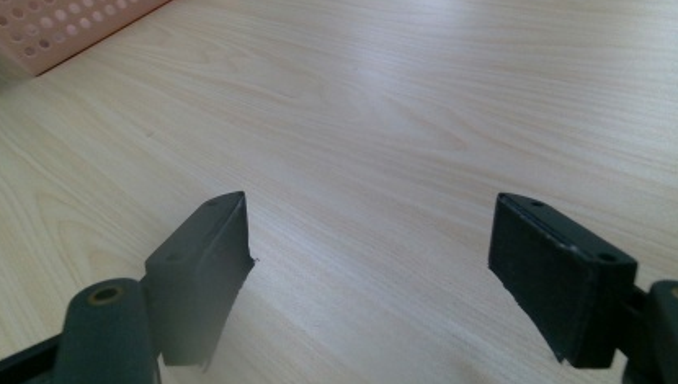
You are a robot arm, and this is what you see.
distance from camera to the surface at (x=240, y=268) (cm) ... 10
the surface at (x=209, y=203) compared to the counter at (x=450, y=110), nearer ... surface at (x=209, y=203)
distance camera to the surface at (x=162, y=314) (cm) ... 7
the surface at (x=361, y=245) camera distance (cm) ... 18
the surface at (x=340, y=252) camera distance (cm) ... 17
